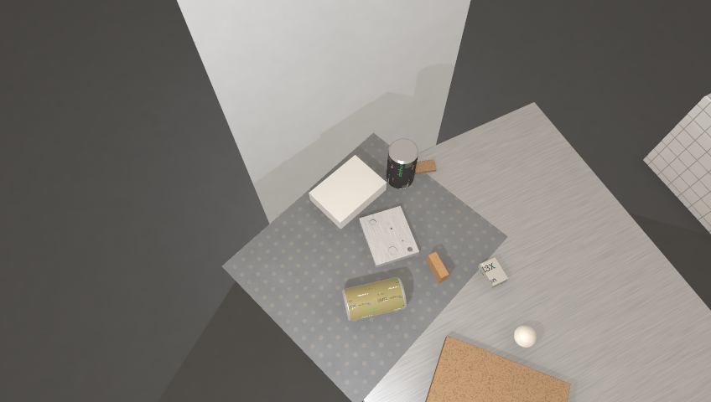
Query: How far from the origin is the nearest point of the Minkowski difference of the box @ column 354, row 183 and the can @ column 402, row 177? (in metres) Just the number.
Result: 0.014
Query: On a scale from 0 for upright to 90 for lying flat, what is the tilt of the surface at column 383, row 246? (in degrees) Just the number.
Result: 89
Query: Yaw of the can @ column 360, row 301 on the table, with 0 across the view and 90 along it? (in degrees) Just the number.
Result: 13
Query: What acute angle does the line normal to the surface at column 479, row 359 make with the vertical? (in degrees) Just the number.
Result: 0
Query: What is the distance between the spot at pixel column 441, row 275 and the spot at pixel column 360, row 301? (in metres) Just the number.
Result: 0.182
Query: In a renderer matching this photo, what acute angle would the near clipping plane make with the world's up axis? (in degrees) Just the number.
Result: 63
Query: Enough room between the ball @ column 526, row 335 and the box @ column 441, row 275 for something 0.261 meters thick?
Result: no
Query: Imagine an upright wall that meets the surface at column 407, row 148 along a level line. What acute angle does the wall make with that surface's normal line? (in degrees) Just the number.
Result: 0
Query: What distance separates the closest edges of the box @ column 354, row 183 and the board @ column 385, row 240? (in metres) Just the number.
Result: 0.013
